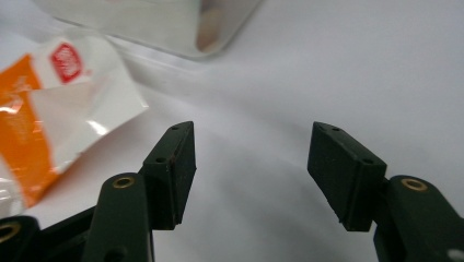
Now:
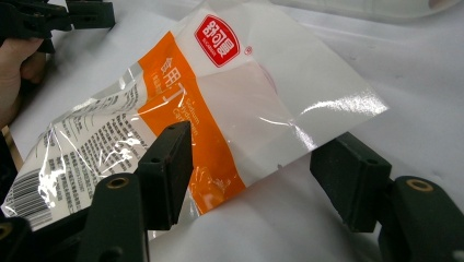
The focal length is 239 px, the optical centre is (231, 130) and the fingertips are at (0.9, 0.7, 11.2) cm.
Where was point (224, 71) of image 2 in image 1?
[62, 87]
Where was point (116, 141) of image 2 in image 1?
out of view
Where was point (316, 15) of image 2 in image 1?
[149, 51]
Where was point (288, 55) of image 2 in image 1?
[107, 76]
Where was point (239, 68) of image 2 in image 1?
[75, 85]
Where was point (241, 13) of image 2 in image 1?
[85, 43]
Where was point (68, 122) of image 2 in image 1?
out of view
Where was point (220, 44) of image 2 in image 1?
[68, 66]
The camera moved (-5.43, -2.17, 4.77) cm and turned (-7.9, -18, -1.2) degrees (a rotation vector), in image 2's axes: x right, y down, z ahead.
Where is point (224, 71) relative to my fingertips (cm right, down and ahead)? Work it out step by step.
In image 1: (62, 87)
Lens distortion: small
With the camera's turn undone = (62, 87) rotated by (7.9, 18, 1.2) degrees = (154, 58)
Parallax in x = 154 - 224 = -70 px
Pixels from centre = 154 - 231 = -77 px
Depth = (focal length × move right - pixels from centre × move ahead) / parallax = (239 × (-5.43) - (-77) × 4.77) / (-70) = (-1297.77 - (-367.29)) / (-70) = -930.48 / (-70) = 13.3 cm
Right of the camera = (x - centre x) × depth / focal length = (224 - 231) × 13.3 / 239 = -0.4 cm
Down from the camera = (y - centre y) × depth / focal length = (71 - 130) × 13.3 / 239 = -3.3 cm
Offset = (right, down, depth) - fingertips = (-0.4, -3.3, 13.3) - (0.9, 0.7, 11.2) = (-1.3, -4.0, 2.1) cm
Between the fingers? no
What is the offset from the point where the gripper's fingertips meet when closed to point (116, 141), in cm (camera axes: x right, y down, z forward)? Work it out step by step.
In image 1: out of view, so can't triangulate
Estimated depth ≈ 13.3 cm
Right of the camera = (x - centre x) × depth / focal length = (116 - 231) × 13.3 / 239 = -6.4 cm
Down from the camera = (y - centre y) × depth / focal length = (141 - 130) × 13.3 / 239 = 0.6 cm
Offset = (right, down, depth) - fingertips = (-6.4, 0.6, 13.3) - (0.9, 0.7, 11.2) = (-7.3, -0.1, 2.1) cm
Between the fingers? no
